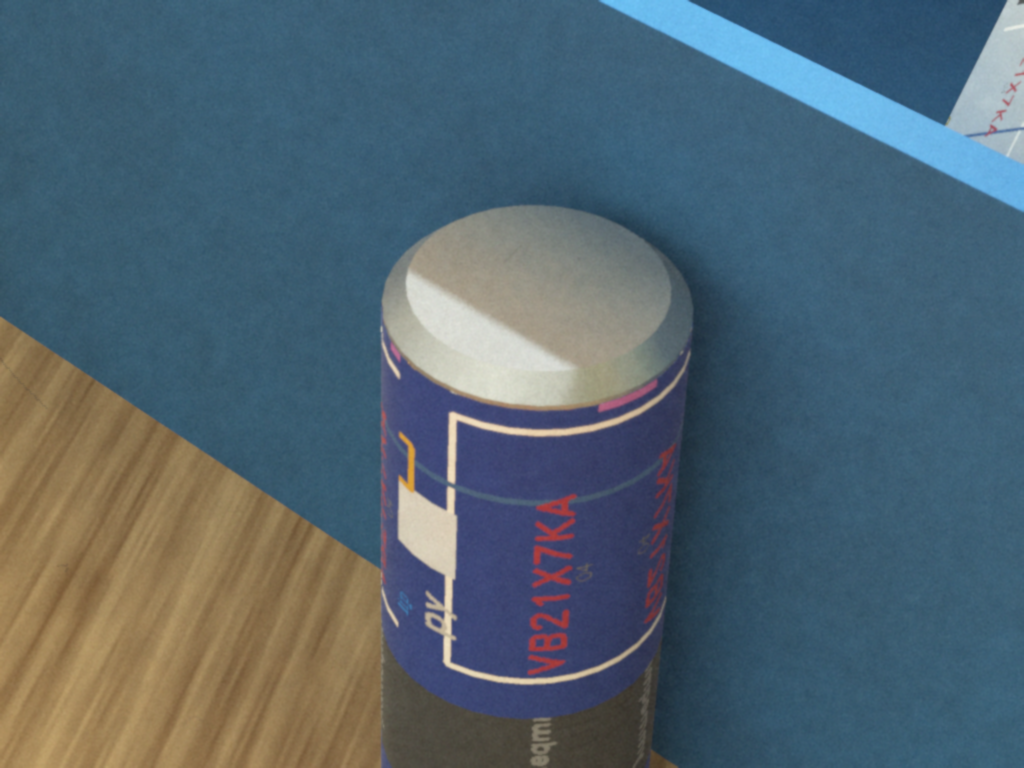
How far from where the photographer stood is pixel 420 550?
0.474 metres

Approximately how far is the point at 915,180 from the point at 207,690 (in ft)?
0.690

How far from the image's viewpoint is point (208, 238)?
0.579m

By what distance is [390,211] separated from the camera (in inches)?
20.86

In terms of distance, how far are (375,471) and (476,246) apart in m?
0.122

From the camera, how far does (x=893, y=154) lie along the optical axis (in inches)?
17.00

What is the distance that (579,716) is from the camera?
49.3cm

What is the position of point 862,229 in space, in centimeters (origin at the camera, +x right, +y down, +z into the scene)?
(5.7, -2.5, 44.5)

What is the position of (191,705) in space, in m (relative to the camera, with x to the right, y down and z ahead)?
(-0.067, 0.067, 0.564)

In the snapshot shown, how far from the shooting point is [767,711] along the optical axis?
52.6cm

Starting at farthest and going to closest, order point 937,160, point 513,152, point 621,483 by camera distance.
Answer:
point 513,152
point 621,483
point 937,160

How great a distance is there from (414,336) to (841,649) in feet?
0.356

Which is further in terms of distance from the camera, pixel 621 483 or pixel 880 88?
pixel 880 88

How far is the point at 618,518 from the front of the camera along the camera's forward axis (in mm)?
464

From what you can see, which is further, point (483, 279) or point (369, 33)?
point (369, 33)

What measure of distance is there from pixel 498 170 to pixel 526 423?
73 mm

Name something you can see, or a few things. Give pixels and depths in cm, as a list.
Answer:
- can [527,490]: 45.4 cm

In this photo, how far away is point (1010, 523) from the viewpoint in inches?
17.89
